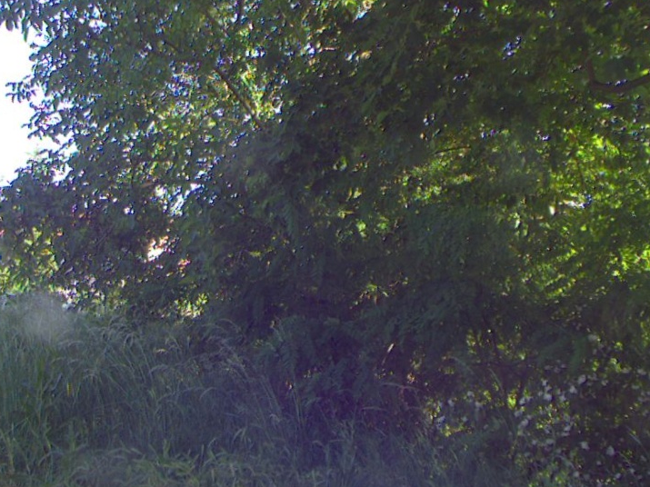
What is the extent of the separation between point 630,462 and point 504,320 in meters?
1.39

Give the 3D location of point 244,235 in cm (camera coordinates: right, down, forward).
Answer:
(-77, -7, 843)

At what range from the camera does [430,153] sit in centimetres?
669

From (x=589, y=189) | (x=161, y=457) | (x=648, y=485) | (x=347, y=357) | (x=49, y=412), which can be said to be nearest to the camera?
(x=161, y=457)

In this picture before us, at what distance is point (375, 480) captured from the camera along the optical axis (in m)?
5.70

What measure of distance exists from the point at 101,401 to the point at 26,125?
14.6 feet

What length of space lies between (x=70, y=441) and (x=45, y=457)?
1.63 feet

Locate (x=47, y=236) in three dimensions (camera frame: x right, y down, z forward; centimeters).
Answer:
(-346, -11, 1089)

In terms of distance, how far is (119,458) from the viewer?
533 cm

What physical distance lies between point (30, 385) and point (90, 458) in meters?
1.33

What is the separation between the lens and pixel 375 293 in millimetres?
9880

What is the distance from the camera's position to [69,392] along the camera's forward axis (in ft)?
23.2

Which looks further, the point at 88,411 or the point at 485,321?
the point at 485,321

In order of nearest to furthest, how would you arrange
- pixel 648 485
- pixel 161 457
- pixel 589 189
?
pixel 161 457, pixel 648 485, pixel 589 189

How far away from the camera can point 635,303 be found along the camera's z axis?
7.07m

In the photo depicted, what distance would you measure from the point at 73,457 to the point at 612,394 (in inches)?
168

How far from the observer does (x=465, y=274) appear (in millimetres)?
7598

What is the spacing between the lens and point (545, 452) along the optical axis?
6.92 meters

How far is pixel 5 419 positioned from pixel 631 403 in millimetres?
4681

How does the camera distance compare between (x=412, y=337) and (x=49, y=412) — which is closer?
(x=49, y=412)

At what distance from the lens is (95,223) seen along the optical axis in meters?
11.2

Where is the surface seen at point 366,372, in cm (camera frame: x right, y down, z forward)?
(37, 118, 865)

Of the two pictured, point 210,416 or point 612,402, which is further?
point 612,402
